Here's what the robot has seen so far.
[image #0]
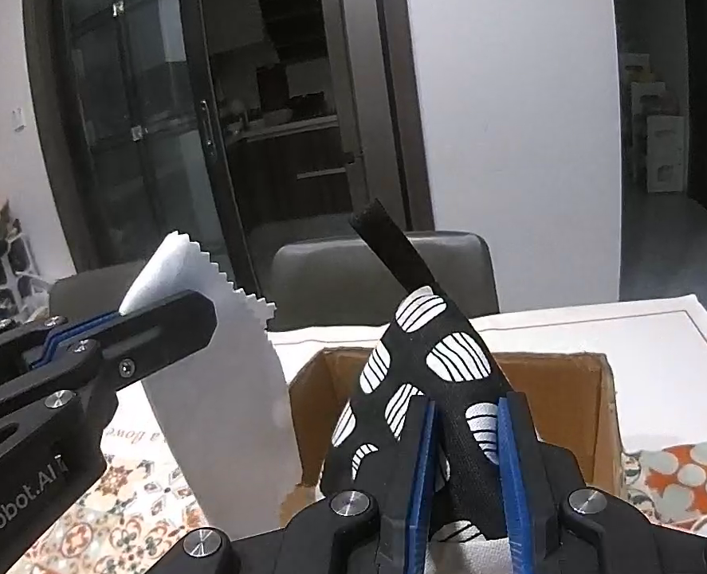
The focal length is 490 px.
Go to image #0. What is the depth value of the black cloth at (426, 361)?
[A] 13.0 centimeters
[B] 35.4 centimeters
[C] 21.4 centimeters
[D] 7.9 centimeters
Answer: [A] 13.0 centimeters
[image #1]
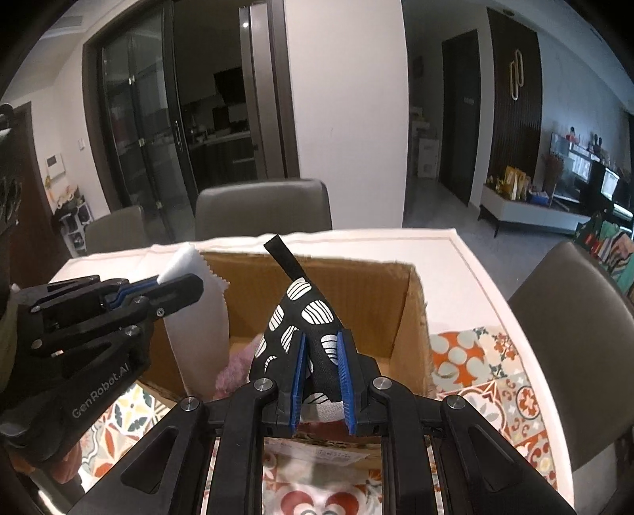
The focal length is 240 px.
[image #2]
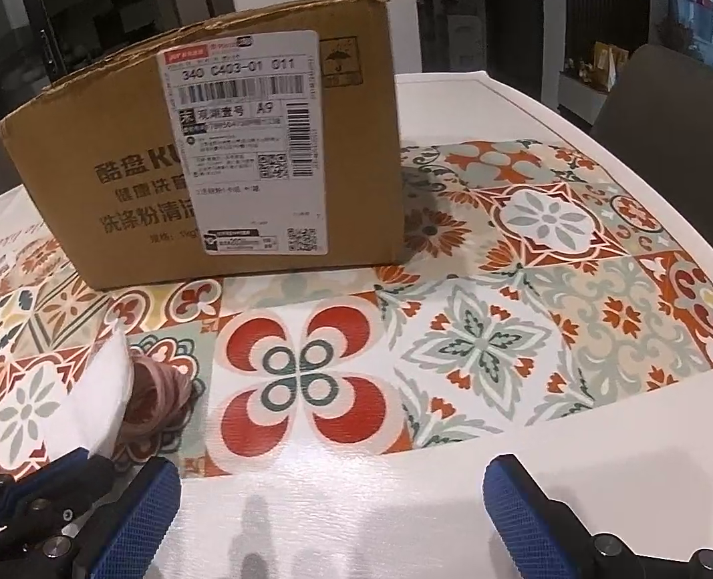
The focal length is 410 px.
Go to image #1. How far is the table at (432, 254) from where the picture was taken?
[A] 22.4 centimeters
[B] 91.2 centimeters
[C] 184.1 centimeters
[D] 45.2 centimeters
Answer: [D] 45.2 centimeters
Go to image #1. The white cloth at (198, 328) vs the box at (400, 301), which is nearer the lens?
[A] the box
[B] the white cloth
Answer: [B] the white cloth
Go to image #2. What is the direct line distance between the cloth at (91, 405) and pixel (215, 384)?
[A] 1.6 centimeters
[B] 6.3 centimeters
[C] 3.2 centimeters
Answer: [B] 6.3 centimeters
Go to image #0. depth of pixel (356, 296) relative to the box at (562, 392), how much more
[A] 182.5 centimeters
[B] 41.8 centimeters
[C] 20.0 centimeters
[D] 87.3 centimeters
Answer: [B] 41.8 centimeters
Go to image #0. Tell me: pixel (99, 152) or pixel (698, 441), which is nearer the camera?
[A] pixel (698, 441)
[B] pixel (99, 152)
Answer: [A] pixel (698, 441)
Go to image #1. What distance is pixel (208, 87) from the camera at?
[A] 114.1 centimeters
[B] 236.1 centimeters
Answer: [B] 236.1 centimeters
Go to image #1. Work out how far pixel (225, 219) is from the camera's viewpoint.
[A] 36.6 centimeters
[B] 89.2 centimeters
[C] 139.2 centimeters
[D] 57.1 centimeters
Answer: [D] 57.1 centimeters
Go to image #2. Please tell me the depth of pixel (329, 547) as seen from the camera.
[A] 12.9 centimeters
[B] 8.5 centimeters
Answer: [A] 12.9 centimeters
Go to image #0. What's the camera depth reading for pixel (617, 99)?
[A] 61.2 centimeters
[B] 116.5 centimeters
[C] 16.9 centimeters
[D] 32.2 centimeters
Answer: [B] 116.5 centimeters
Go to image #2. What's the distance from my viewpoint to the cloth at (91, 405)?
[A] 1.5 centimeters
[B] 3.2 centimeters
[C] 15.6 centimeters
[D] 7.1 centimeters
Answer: [C] 15.6 centimeters
